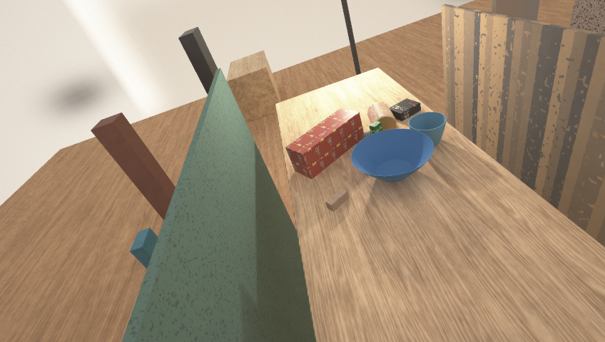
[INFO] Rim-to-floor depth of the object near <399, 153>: 66 millimetres
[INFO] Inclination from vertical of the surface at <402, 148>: 41 deg
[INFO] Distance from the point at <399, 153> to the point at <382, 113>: 163 millimetres
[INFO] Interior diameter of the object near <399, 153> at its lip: 206 millimetres
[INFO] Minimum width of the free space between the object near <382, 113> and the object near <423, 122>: 67 millimetres
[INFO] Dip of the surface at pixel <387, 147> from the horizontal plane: 49 deg
